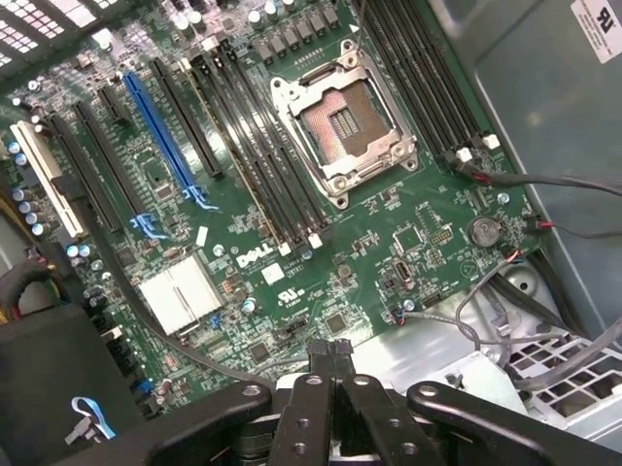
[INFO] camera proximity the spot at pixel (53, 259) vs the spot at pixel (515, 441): the spot at pixel (515, 441)
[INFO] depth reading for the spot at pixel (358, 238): 27.3 cm
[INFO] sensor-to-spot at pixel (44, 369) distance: 19.8 cm
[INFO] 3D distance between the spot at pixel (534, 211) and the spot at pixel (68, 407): 31.7 cm
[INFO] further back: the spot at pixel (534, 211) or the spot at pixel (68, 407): the spot at pixel (534, 211)
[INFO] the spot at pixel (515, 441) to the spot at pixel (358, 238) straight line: 19.7 cm
